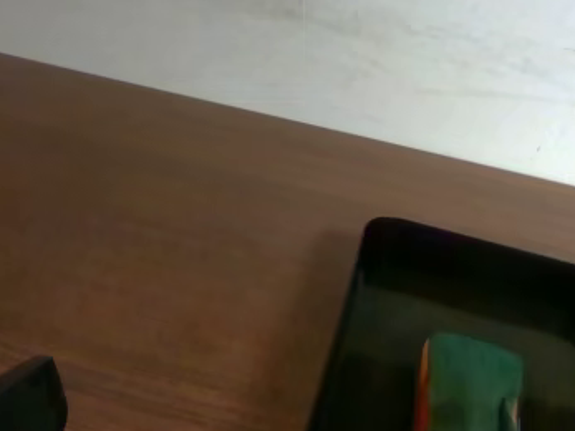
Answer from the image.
From the lens, point (305, 350) is about 13.2 inches away.
The direct distance between point (483, 73) and point (305, 350) works out to 15.2 inches.
Of point (53, 57) and point (304, 272), the one sitting further away is point (53, 57).
Taking depth into account, point (252, 214) and point (304, 272) are 3.2 inches apart.
Comparing point (483, 73) and point (260, 324), the smaller distance from the camera belongs to point (260, 324).
The nearer to the camera, of point (252, 214) and point (40, 327), is point (40, 327).
